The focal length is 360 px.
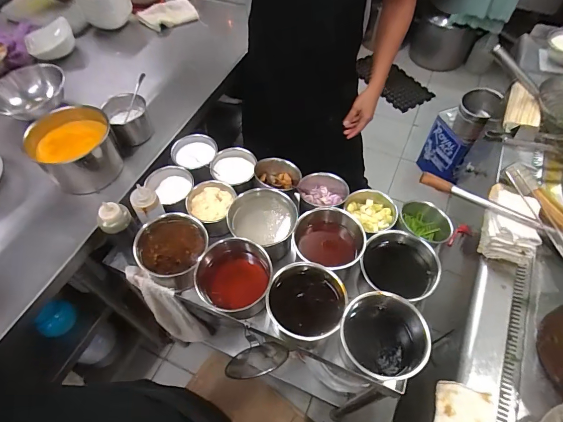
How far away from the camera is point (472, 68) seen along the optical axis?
2368mm

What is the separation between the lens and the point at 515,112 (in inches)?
43.30

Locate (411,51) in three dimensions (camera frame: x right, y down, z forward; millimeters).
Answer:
(829, -1022, 2365)

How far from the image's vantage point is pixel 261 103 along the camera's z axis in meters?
1.584

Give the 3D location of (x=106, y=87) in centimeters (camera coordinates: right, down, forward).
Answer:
(-62.7, -43.9, 125.5)

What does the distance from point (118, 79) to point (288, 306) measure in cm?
102.5

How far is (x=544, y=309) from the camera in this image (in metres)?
0.829

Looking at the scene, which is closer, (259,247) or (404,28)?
(259,247)

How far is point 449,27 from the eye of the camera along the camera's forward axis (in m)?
2.112

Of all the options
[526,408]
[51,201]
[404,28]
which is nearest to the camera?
[526,408]

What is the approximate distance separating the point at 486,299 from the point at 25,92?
4.345ft

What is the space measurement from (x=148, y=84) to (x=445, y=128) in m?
1.288

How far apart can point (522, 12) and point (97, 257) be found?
2170 millimetres

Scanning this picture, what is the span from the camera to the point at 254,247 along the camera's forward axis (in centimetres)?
75.5

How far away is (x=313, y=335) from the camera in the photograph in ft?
2.129

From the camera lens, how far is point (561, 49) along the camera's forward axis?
116.7cm

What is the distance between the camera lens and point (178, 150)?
0.914m

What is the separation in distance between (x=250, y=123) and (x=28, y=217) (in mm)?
1062

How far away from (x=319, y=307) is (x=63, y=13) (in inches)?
54.75

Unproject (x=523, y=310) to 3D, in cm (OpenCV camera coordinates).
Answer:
(54.4, 22.7, 82.1)

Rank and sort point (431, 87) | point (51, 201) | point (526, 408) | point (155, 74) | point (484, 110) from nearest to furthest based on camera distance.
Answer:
1. point (526, 408)
2. point (51, 201)
3. point (155, 74)
4. point (484, 110)
5. point (431, 87)

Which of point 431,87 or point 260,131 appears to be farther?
point 431,87

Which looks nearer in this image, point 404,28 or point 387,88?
point 404,28
